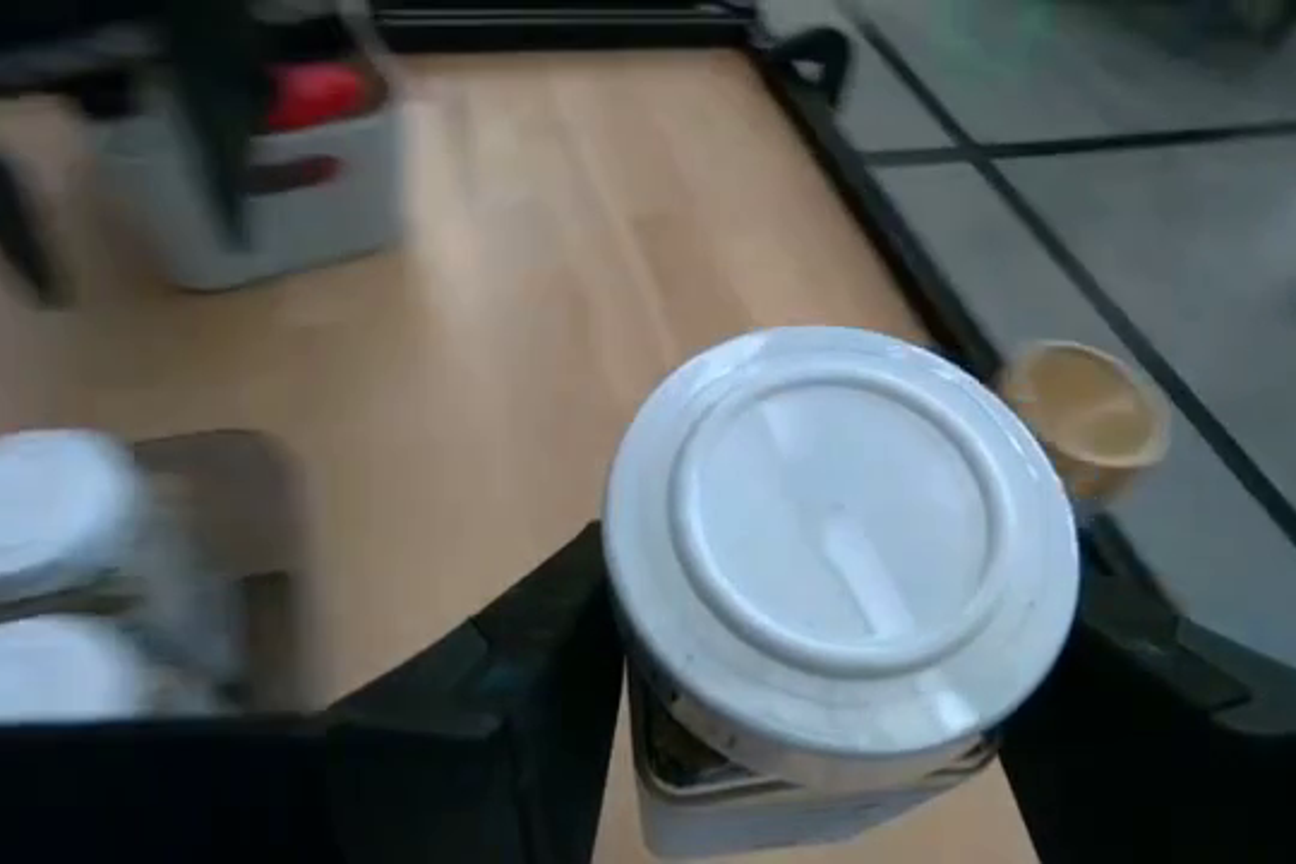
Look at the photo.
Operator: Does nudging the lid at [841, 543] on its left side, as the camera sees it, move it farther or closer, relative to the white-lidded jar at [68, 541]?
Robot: farther
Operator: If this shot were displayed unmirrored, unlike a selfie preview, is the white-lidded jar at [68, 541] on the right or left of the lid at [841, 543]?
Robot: left
